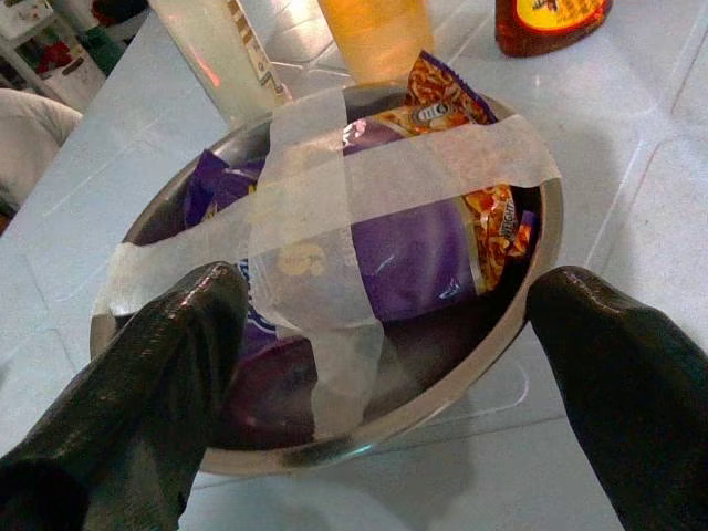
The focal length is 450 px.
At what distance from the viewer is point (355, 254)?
125 mm

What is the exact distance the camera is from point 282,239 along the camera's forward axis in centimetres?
13.1

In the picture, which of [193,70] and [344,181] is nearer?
[344,181]

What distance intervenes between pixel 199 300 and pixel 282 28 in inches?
14.75

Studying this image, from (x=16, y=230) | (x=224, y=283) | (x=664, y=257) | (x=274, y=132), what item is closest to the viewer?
(x=224, y=283)

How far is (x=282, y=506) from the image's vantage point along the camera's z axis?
12.7 centimetres

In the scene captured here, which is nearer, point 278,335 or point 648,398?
point 648,398

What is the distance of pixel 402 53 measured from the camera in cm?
24.0

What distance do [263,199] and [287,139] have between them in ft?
0.130

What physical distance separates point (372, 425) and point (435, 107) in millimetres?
110

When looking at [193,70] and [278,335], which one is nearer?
[278,335]

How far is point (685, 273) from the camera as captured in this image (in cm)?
12.8

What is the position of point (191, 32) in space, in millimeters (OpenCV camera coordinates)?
(-77, -108, 212)

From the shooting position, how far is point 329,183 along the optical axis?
0.464ft

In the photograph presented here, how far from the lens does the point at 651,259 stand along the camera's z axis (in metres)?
0.134

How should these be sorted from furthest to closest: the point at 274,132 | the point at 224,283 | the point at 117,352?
1. the point at 274,132
2. the point at 224,283
3. the point at 117,352

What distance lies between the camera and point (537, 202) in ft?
0.406

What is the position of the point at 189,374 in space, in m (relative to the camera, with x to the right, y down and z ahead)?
(-0.026, 0.018, 0.071)

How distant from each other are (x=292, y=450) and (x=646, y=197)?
13.5cm

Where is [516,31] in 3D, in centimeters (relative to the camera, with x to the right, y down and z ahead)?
(7.8, -11.1, 21.5)

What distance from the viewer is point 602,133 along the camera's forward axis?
6.68 inches

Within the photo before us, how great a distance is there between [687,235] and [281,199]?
4.89 inches
